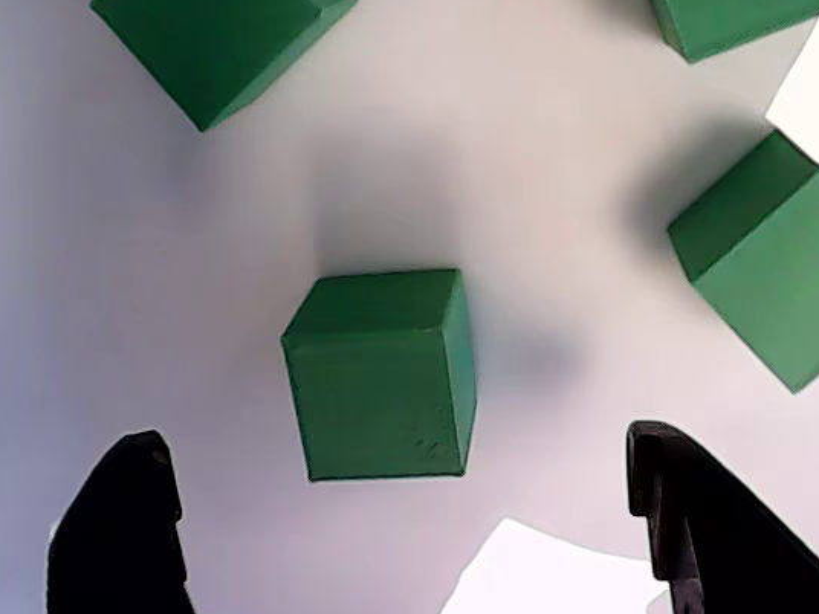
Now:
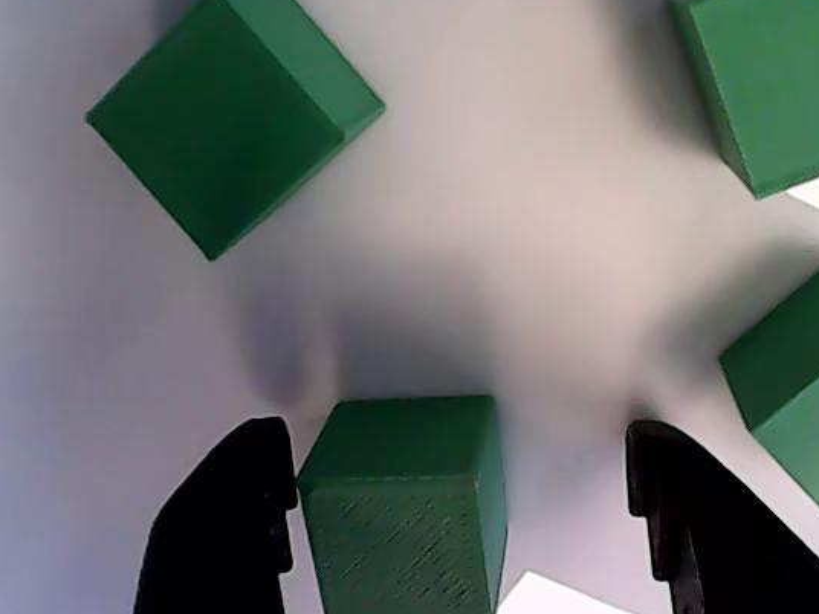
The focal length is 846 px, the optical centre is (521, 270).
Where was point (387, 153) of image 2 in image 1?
[363, 47]
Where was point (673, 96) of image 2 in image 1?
out of view
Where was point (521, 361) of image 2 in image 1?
[487, 234]
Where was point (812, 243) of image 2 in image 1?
[748, 122]
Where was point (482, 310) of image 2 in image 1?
[449, 187]
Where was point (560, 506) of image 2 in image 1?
[526, 379]
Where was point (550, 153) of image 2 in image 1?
[509, 42]
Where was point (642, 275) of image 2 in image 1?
[596, 152]
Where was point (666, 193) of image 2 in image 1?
[616, 76]
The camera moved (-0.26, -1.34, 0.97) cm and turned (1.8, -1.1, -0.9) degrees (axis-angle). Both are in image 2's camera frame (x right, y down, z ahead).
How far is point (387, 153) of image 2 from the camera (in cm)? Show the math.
Match in image 1: (363, 47)
Lens distortion: too large to triangulate
Estimated depth ≈ 10.4 cm
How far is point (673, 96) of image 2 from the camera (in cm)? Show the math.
Match in image 1: out of view, so can't triangulate
Estimated depth ≈ 10.0 cm
